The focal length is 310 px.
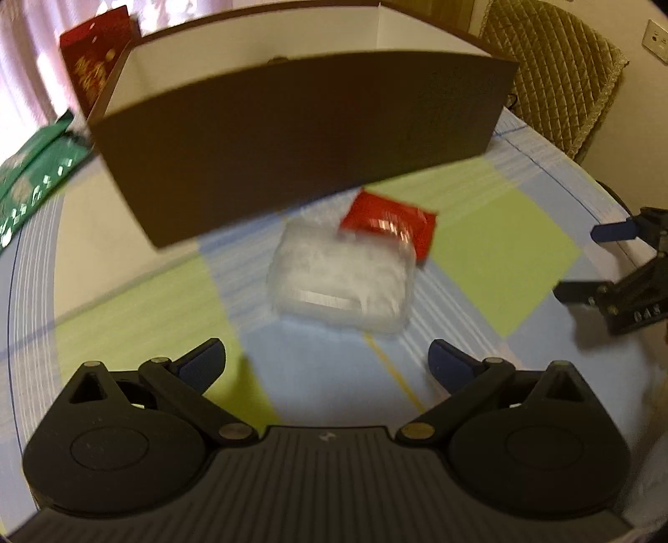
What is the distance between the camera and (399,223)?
0.681 ft

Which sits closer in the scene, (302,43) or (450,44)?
(450,44)

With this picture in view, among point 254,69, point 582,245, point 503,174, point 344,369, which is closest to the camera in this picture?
point 254,69

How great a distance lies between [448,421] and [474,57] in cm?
24.6

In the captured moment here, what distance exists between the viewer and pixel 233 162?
0.186m

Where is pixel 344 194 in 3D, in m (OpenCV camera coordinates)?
(0.014, -0.060, 0.255)

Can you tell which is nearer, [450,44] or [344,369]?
[344,369]

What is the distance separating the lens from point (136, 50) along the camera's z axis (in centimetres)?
24.4

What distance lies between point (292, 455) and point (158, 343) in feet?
0.540

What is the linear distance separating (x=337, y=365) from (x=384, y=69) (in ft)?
0.618

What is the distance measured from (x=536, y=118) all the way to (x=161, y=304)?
898mm

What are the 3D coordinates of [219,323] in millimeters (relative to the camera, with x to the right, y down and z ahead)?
(-69, 37, 189)

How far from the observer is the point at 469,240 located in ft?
0.749

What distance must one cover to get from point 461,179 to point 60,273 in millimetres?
384

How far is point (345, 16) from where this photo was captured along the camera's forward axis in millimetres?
319

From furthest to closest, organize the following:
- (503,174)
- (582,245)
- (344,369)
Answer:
(503,174) > (582,245) > (344,369)

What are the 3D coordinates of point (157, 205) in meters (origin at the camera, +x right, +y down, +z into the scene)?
(-0.113, -0.040, 0.183)

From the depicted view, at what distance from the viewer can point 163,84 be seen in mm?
297

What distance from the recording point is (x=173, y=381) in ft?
0.261

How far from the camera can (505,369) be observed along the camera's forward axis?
84 millimetres

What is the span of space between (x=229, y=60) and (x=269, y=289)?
31.5 cm

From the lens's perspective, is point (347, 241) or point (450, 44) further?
point (450, 44)

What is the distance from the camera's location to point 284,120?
0.176 metres
